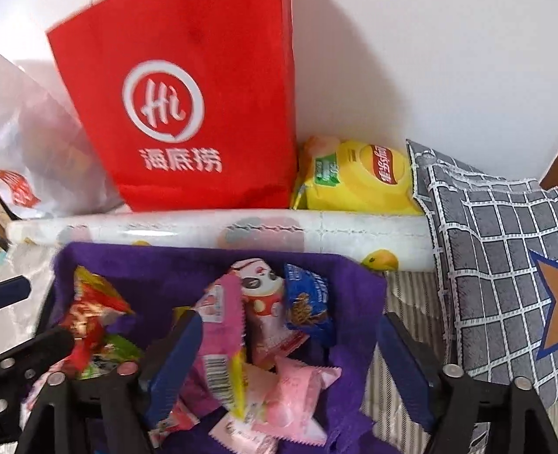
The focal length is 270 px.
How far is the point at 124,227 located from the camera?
0.265m

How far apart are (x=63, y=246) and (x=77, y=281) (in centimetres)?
10.9

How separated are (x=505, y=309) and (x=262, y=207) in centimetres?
28.4

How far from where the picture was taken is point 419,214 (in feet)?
0.921

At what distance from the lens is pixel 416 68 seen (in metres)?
0.244

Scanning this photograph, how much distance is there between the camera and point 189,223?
26.1 cm

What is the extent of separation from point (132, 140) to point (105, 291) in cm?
15.2

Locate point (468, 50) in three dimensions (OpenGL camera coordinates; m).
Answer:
(0.215, 0.211, -0.204)

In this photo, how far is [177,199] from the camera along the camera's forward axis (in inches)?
11.85

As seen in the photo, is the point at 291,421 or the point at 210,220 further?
the point at 210,220

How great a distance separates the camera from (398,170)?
0.990 feet

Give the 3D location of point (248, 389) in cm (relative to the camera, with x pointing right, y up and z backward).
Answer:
(-2.5, -12.5, -18.1)

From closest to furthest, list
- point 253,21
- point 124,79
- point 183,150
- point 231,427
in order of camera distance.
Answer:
point 253,21
point 231,427
point 124,79
point 183,150

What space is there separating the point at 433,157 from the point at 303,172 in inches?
5.69

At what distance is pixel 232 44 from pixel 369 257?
8.54 inches

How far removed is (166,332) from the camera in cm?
22.8

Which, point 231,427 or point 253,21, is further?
point 231,427

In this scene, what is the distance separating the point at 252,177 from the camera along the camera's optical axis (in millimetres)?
262

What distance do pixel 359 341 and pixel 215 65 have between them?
24.5 cm

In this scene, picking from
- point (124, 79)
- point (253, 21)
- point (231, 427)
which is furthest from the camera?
point (124, 79)

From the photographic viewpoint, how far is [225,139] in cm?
23.0

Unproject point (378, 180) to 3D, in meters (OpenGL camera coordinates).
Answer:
(0.114, 0.055, -0.292)
